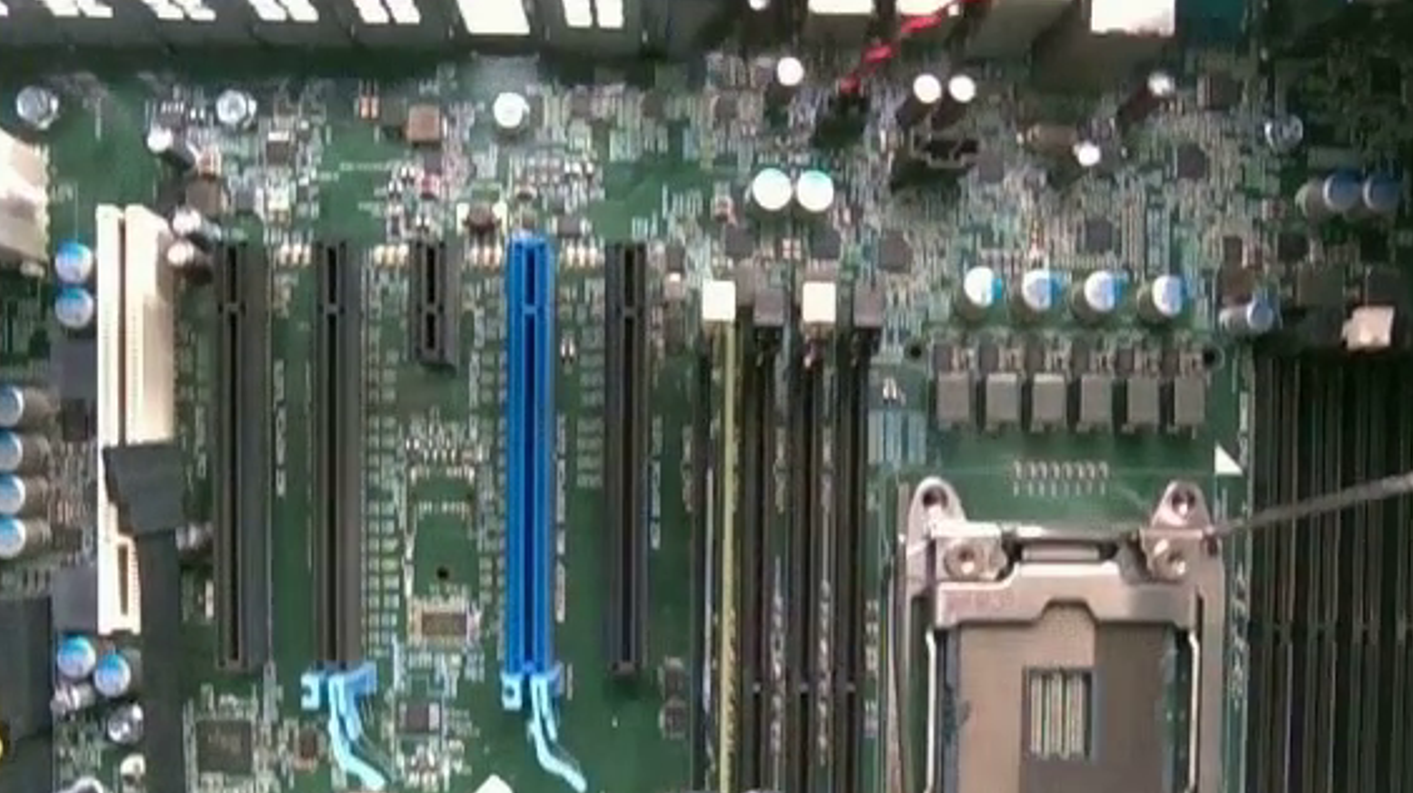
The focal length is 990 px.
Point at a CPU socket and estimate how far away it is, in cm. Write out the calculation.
Location: (1057, 749)
Edge pixels: (889, 705), (1220, 709)
Size in the image = √((1220 − 889)² + (709 − 705)²) = 331 px
Real size ≈ 7.5 cm
Depth = focal length × real size ÷ size in the image = 990 × 7.5 ÷ 331 = 22.4 cm
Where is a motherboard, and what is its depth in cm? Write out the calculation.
Location: (721, 422)
Edge pixels: (4, 569), (1243, 539)
Size in the image = √((1243 − 4)² + (569 − 539)²) = 1239 px
Real size ≈ 27.2 cm
Depth = focal length × real size ÷ size in the image = 990 × 27.2 ÷ 1239 = 21.7 cm
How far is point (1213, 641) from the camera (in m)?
0.218
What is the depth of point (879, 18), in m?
0.203
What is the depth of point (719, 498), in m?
0.214
